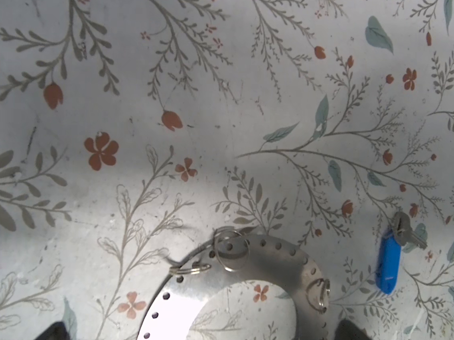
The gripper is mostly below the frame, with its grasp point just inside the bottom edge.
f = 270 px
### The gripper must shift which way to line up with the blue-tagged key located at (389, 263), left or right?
right

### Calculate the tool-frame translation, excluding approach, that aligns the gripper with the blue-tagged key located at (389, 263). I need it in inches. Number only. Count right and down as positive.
6.1, 2.5

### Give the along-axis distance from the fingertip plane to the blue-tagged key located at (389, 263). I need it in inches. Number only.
4.1

